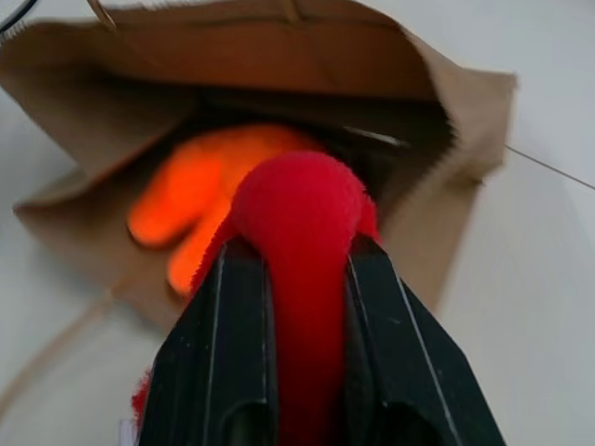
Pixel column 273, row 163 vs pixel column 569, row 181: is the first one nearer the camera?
Yes
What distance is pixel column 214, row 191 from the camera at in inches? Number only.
9
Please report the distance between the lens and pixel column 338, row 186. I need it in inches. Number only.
3
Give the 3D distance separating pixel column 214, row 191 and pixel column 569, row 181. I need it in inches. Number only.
8
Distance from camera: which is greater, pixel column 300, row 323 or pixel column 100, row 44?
pixel column 100, row 44
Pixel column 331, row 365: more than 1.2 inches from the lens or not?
Yes
